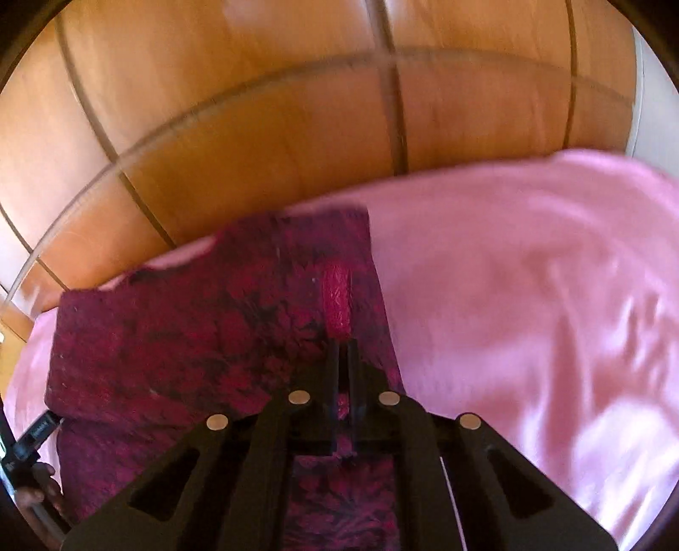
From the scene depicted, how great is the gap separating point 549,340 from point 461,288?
0.290 feet

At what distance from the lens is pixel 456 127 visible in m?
0.304

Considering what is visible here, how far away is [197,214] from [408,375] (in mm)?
329

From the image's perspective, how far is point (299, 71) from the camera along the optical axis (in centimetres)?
21.2

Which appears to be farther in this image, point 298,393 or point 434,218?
point 434,218

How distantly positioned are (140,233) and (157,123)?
17.9cm

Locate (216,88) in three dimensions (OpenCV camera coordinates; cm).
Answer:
(-13.5, -21.1, 20.1)

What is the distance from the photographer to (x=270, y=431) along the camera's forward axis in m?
0.060

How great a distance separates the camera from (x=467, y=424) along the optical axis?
0.060m

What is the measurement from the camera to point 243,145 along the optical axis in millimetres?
265

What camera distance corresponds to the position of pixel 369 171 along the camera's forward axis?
0.333 meters

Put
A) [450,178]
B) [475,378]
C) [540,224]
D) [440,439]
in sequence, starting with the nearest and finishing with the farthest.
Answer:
[440,439] < [475,378] < [540,224] < [450,178]

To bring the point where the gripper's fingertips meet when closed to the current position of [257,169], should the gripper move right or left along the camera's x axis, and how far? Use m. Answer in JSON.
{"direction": "left", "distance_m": 0.105}

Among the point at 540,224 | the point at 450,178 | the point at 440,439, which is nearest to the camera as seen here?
the point at 440,439

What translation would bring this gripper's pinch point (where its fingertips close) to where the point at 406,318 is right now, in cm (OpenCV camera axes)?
(4.9, -1.0, 6.6)

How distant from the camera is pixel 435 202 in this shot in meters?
0.278

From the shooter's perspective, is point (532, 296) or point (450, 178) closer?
point (532, 296)

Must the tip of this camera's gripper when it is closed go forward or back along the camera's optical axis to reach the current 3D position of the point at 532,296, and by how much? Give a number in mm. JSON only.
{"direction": "forward", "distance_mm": 48}

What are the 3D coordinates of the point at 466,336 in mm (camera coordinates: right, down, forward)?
(92, 38, 173)

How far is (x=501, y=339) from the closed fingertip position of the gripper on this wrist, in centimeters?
12.2

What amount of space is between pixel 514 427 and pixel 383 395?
123 millimetres

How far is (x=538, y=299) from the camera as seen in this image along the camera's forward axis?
17.4 centimetres

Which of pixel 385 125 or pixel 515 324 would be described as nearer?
pixel 515 324

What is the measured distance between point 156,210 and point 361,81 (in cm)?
31.6

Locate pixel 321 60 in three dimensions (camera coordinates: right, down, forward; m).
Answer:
(-0.021, -0.241, 0.205)

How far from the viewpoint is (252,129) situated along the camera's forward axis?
0.253 meters

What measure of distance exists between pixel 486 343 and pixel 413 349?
0.056 meters
